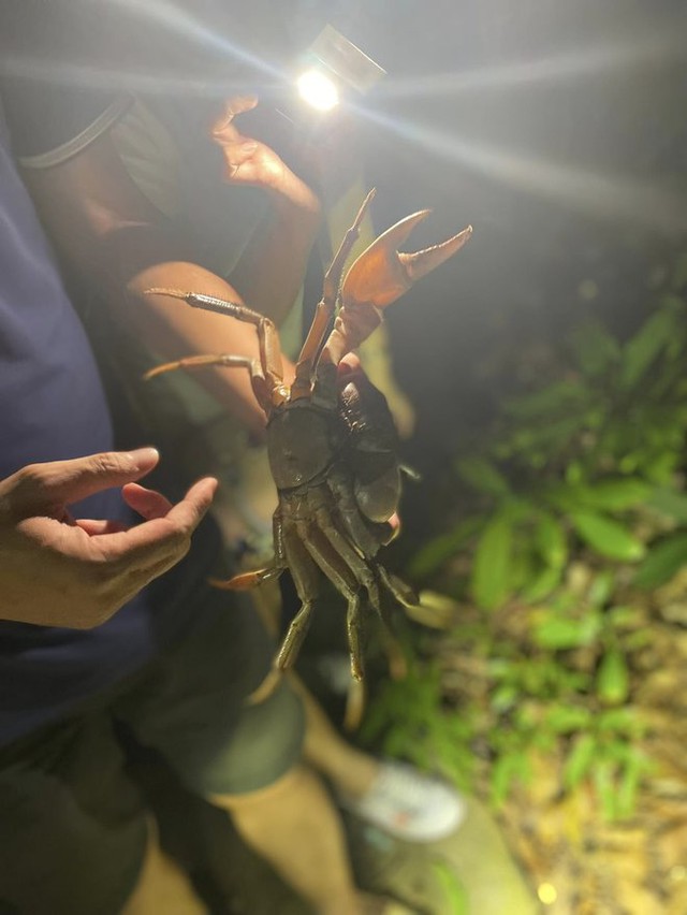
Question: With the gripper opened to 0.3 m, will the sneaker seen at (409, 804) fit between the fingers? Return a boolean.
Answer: True

